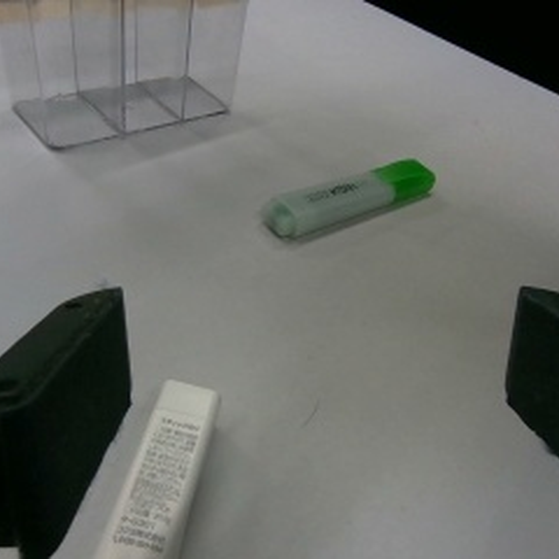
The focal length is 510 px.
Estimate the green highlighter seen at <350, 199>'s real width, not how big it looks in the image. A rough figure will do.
2 cm
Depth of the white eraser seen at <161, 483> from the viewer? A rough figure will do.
14 cm
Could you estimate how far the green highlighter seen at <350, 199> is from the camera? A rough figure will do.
28 cm
